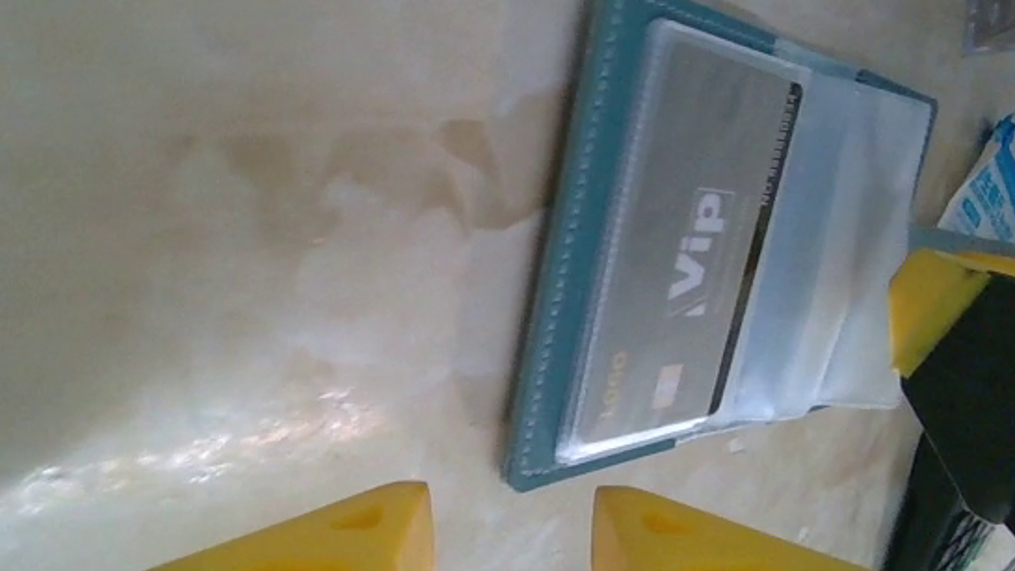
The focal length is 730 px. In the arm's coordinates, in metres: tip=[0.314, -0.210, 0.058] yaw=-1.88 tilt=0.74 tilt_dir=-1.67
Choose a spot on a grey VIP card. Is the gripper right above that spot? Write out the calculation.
Grey VIP card: at (686, 266)
Spot straight below the gripper: (343, 394)
Error right in the image ≈ 0.080 m
Error up in the image ≈ 0.008 m
Image right, in the arm's axes = (cos(yaw), sin(yaw)) = (cos(-1.88), sin(-1.88)) = (-0.304, -0.953)
Image up, in the arm's axes = (-sin(yaw), cos(yaw)) = (0.953, -0.304)
Move = error right * image right + error up * image up = 0.080 * (-0.304, -0.953) + 0.008 * (0.953, -0.304) = (-0.017, -0.079) m
New position = tip + move = (0.314, -0.210) + (-0.017, -0.079) = (0.297, -0.289) m
Distance to move = sqrt((-0.017)^2 + (-0.079)^2) = 0.081 m
Lined up (within 0.02 m)? 0.081 >= 0.02, so no
